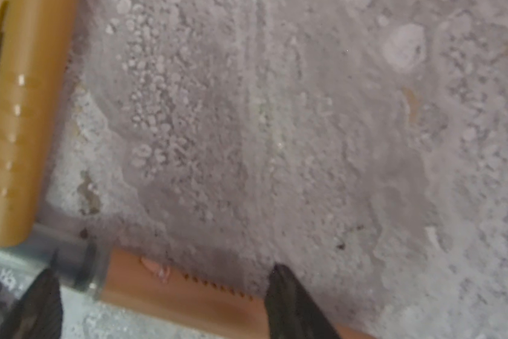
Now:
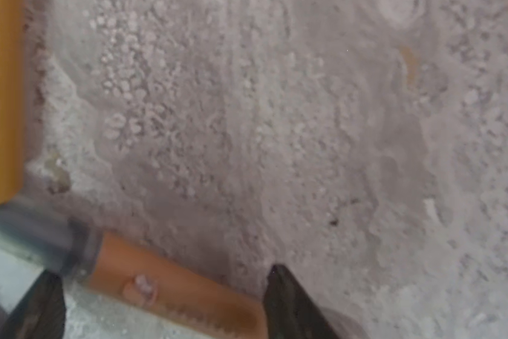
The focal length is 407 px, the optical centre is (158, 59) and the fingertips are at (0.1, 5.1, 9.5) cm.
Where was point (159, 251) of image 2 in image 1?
[178, 269]
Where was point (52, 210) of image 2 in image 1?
[75, 236]
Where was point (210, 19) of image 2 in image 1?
[230, 62]
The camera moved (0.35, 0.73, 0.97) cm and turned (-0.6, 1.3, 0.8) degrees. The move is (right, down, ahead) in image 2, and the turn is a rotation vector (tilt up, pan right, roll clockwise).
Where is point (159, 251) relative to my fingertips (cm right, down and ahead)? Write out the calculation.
In image 1: (178, 269)
Lens distortion: small, but non-square pixels can throw off triangulation
Depth ≈ 10.1 cm
Right of the camera ≈ 0.0 cm
Down from the camera ≈ 4.4 cm
From the fingertips = (right, down, depth) − fingertips = (0.0, 4.4, 10.1) − (0.1, 5.1, 9.5) = (-0.1, -0.7, 0.6) cm
Between the fingers? maybe
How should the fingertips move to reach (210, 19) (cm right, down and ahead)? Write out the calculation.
In image 1: (230, 62)
Lens distortion: small, but non-square pixels can throw off triangulation
Depth ≈ 8.4 cm
Right of the camera = (x − centre x) × depth / focal length = (210 − 158) × 8.4 / 407 = 1.1 cm
Down from the camera = (y − centre y) × depth / focal length = (19 − 59) × 8.4 / 407 = -0.8 cm
From the fingertips = (right, down, depth) − fingertips = (1.1, -0.8, 8.4) − (0.1, 5.1, 9.5) = (1.0, -5.9, -1.1) cm
Between the fingers? no
